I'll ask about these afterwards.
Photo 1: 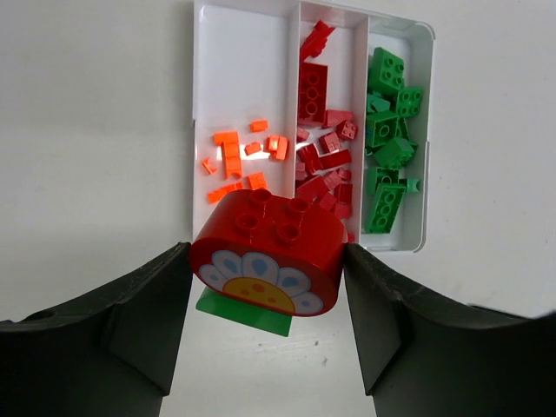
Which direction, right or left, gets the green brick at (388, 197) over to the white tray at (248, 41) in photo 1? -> left
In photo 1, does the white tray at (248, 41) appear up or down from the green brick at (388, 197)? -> up
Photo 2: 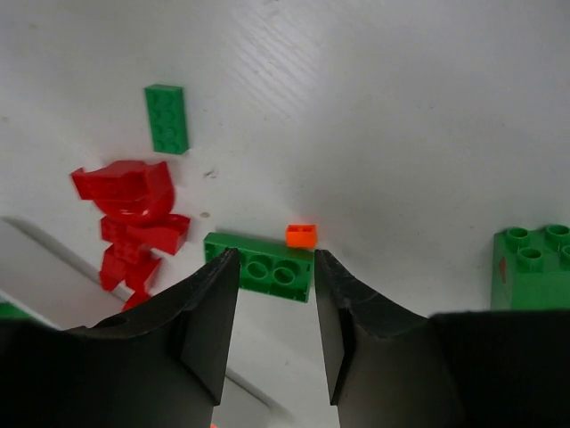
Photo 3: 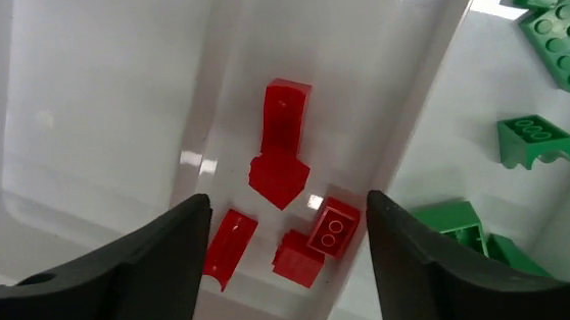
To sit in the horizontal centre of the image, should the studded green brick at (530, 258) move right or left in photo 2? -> left
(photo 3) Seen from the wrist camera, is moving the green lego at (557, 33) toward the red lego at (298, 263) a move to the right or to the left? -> left
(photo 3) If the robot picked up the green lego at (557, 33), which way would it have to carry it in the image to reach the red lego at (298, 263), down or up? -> down
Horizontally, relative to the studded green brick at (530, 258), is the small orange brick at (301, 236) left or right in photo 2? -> left
